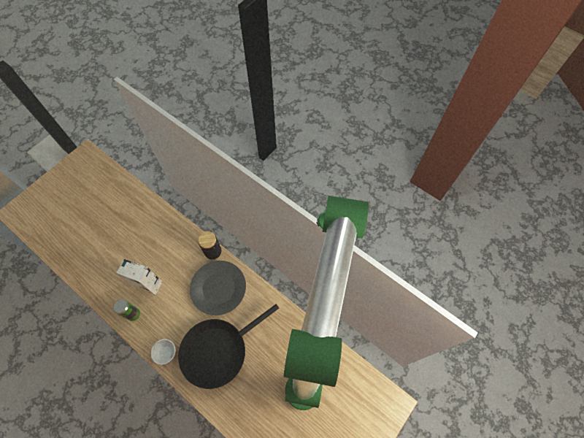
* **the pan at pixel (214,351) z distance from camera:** 1.49 m
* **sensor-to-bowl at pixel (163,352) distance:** 1.49 m
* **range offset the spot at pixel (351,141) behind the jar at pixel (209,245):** 1.37 m
